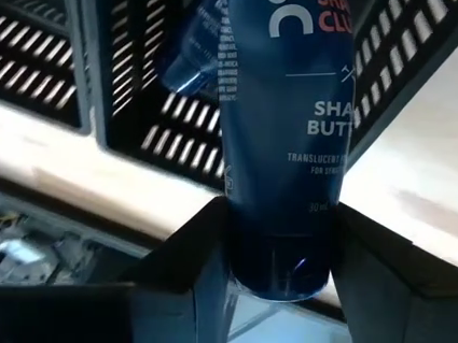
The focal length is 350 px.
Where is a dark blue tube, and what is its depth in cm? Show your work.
Position in the image: (285, 70)
Endpoints: (222, 128), (350, 128)
Apparent span = 350 − 222 = 128 px
Real span ≈ 3.1 cm
Depth = focal length × real span / apparent span = 350 × 3.1 / 128 = 8.5 cm
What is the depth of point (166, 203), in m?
0.314
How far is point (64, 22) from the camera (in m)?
0.190
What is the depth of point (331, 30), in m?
0.077
